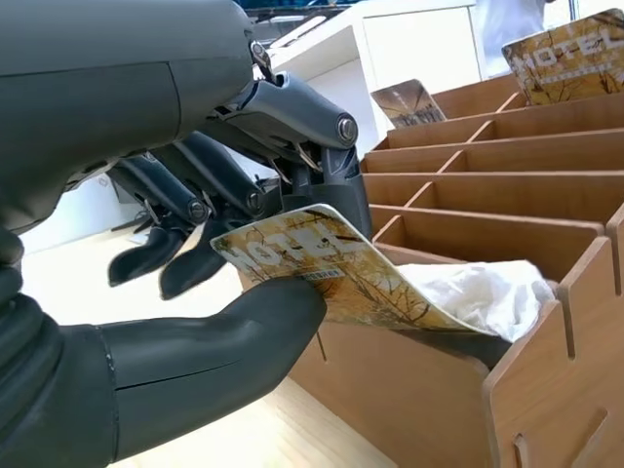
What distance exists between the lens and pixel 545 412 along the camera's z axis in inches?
4.35

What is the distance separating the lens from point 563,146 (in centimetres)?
16.2

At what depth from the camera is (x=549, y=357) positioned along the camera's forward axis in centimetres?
10.6

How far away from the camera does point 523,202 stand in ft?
0.521

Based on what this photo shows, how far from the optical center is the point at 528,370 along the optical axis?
0.103m

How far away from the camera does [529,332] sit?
10.1cm

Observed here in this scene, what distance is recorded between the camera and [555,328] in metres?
0.104
